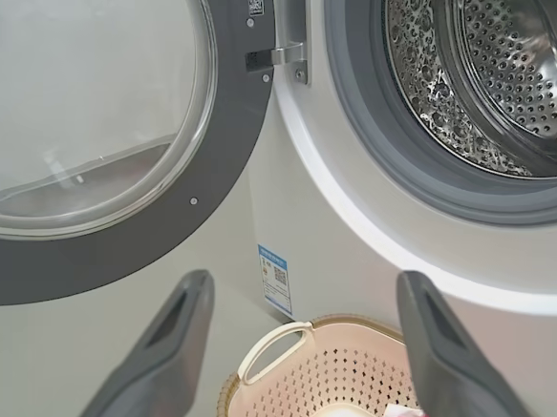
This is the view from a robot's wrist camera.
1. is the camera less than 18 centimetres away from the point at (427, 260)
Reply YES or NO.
NO
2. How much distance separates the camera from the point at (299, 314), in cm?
Looks like 62.2 centimetres.
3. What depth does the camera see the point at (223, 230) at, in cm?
91.5 centimetres, roughly.
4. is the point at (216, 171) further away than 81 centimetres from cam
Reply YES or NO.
NO
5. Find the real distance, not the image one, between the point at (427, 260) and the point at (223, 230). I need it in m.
Looks like 0.536 metres.
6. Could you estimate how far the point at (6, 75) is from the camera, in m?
The depth is 0.311 metres.
